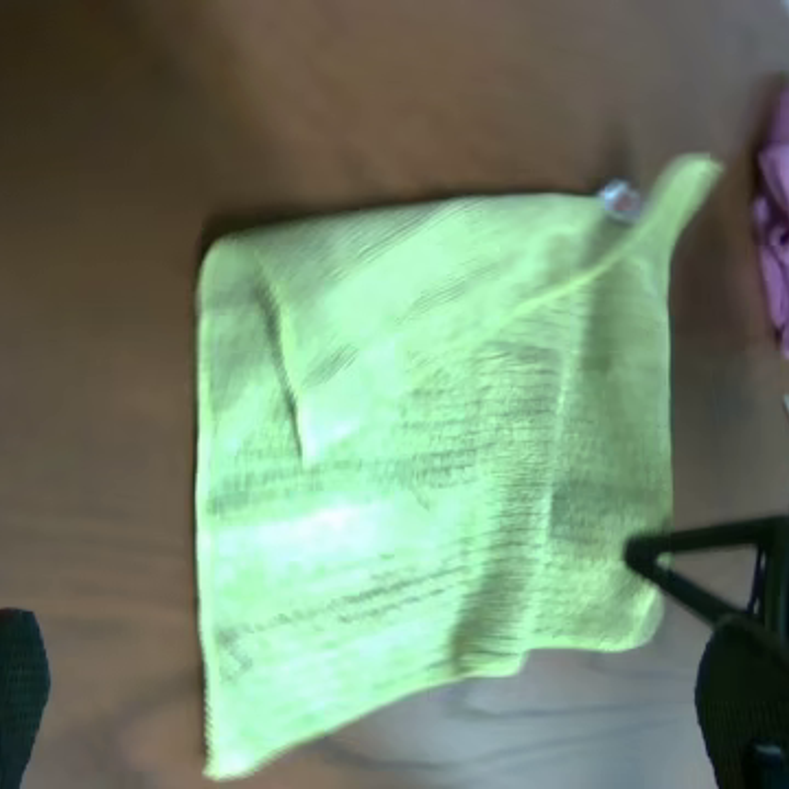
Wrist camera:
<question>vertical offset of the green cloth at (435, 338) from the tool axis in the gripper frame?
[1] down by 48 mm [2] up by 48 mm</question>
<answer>1</answer>
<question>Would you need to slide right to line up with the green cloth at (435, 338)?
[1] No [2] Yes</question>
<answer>2</answer>
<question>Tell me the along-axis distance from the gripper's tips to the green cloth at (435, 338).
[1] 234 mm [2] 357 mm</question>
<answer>1</answer>
